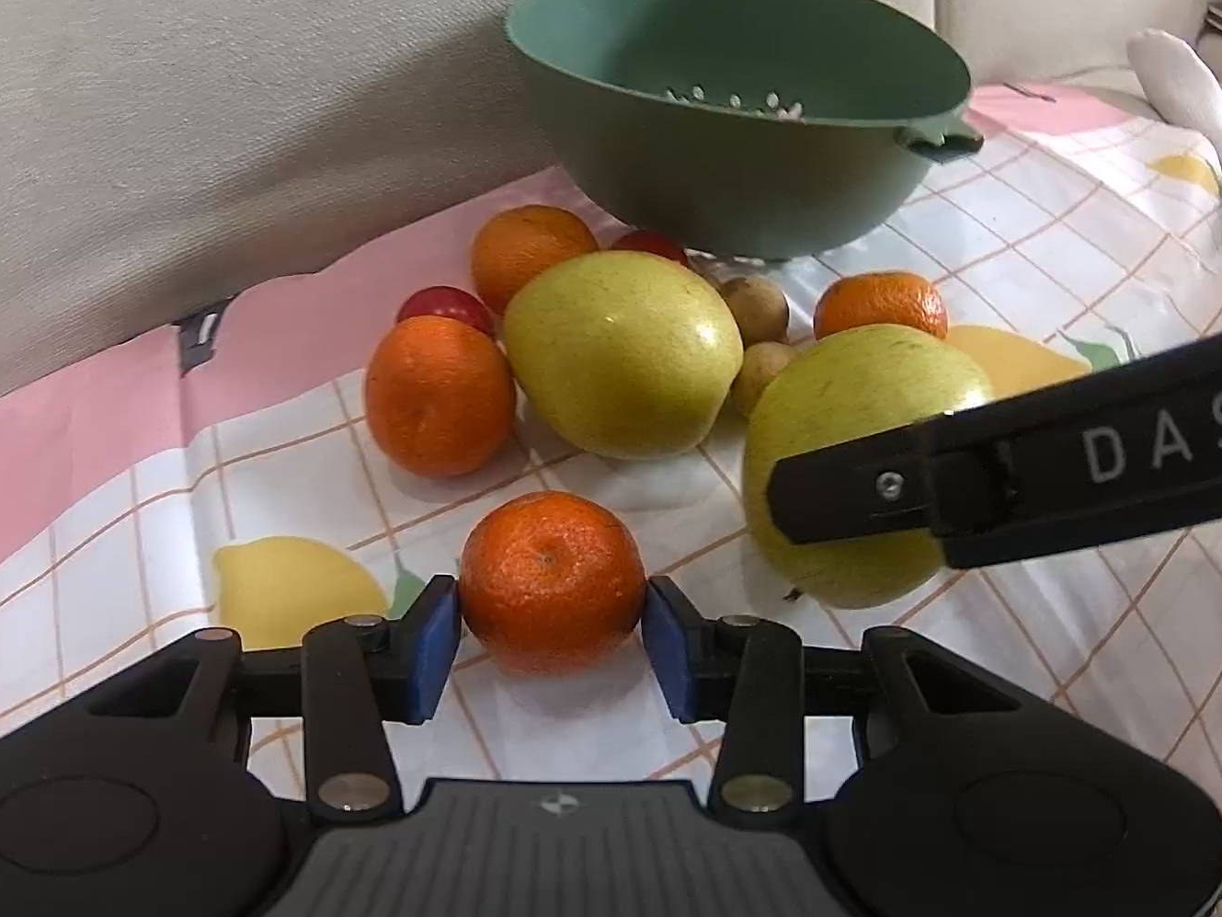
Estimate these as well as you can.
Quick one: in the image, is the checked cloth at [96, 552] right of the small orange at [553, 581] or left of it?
Left.
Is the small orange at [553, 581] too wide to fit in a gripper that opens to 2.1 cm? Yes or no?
Yes.
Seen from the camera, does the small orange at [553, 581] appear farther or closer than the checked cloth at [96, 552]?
Closer.
